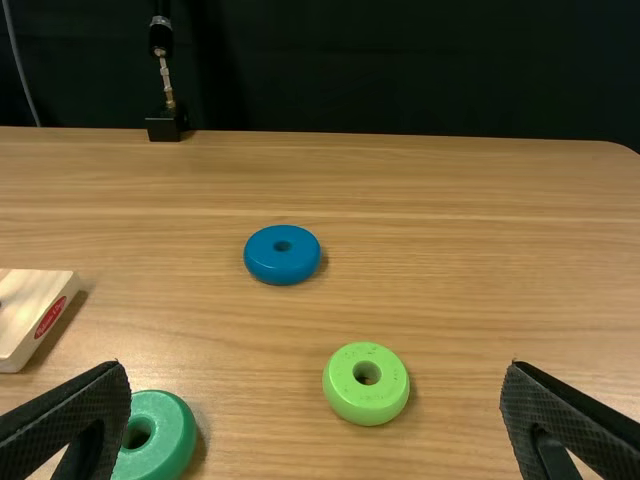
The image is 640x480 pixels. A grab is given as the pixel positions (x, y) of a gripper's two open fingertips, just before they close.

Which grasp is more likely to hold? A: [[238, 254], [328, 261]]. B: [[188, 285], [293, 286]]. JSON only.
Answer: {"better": "A", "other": "finger_hits_object"}

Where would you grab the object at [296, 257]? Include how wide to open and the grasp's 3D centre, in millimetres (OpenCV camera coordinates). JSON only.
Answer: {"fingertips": [[233, 261], [330, 257]], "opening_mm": 87, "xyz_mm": [-28, 16, 349]}

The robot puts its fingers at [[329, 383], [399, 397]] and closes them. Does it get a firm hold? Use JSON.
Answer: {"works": false, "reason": "too_narrow"}

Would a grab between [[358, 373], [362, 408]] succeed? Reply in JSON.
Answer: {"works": false, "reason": "too_narrow"}

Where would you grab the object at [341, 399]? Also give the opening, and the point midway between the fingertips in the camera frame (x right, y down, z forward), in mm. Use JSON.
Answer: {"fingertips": [[307, 377], [424, 404]], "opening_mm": 75, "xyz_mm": [32, 95, 246]}

